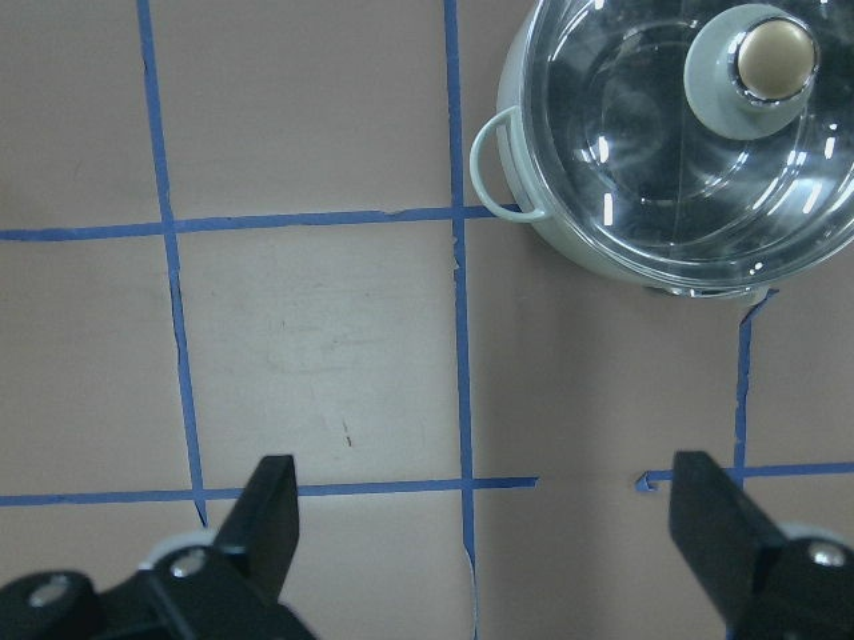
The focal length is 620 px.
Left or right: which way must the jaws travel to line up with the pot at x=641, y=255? right
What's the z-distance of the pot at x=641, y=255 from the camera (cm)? roughly 38.3 cm
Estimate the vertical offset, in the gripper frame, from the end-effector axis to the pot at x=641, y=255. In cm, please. 3.0 cm up
